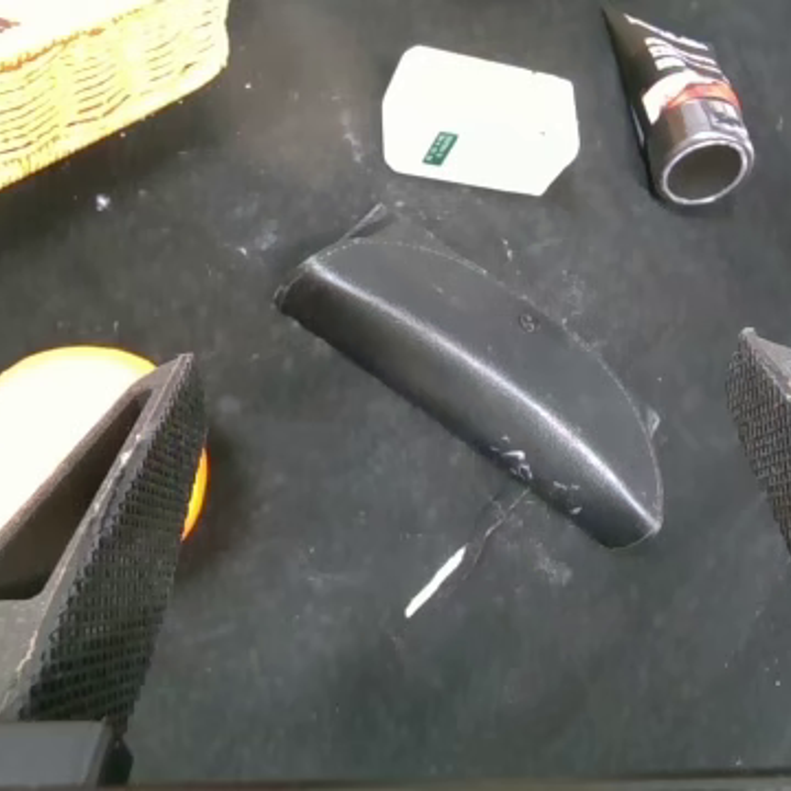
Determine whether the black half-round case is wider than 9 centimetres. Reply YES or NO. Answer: NO
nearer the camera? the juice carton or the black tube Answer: Closer: the juice carton
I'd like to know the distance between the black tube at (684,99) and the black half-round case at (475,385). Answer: Best guess: 20.3 centimetres.
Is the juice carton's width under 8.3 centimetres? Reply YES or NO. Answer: YES
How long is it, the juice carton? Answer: Approximately 8.9 centimetres.
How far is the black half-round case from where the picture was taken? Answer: About 27.3 centimetres.
